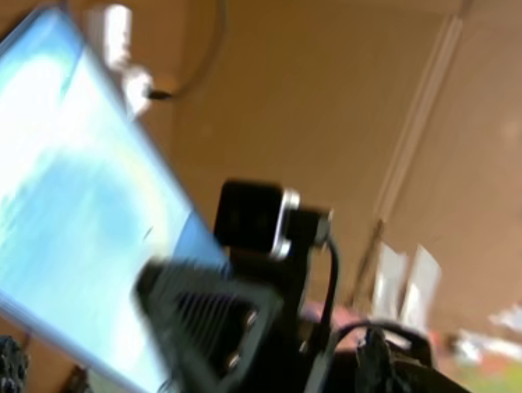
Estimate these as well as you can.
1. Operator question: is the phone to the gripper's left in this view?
yes
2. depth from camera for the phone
0.123 meters
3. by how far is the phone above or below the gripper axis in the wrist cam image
0.018 meters up
